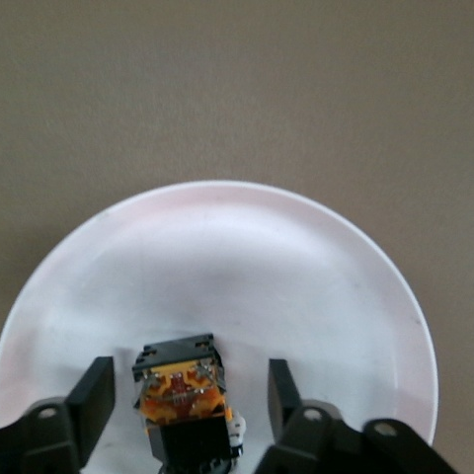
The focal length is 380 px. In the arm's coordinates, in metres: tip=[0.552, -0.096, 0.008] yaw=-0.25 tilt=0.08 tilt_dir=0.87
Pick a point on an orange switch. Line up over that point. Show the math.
Orange switch: pixel (186, 396)
Spot straight below the gripper: (193, 377)
Gap right in the picture: about -0.003 m
Gap up in the picture: about -0.001 m
Picture right, in the arm's axes = (cos(yaw), sin(yaw)) = (cos(-0.25), sin(-0.25)) = (0.969, -0.247)
Picture up, in the arm's axes = (-sin(yaw), cos(yaw)) = (0.247, 0.969)
Move = gap right * picture right + gap up * picture up = -0.003 * (0.969, -0.247) + (-0.001) * (0.247, 0.969) = (-0.003, 0.000) m
Target = tip + move = (0.552, -0.096) + (-0.003, 0.000) = (0.549, -0.096) m
Length of the move = sqrt((-0.003)^2 + 0.000^2) = 0.003 m
Lined up already (within 0.02 m)? 0.003 < 0.02, so yes
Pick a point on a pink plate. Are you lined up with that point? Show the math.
Pink plate: pixel (314, 268)
Spot straight below the gripper: (193, 377)
Gap right in the picture: about 0.053 m
Gap up in the picture: about 0.047 m
Picture right, in the arm's axes = (cos(yaw), sin(yaw)) = (cos(-0.25), sin(-0.25)) = (0.969, -0.247)
Picture up, in the arm's axes = (-sin(yaw), cos(yaw)) = (0.247, 0.969)
Move = gap right * picture right + gap up * picture up = 0.053 * (0.969, -0.247) + 0.047 * (0.247, 0.969) = (0.063, 0.032) m
Target = tip + move = (0.552, -0.096) + (0.063, 0.032) = (0.615, -0.064) m
Length of the move = sqrt(0.063^2 + 0.032^2) = 0.071 m
Lined up (within 0.02 m)? 0.071 >= 0.02, so no
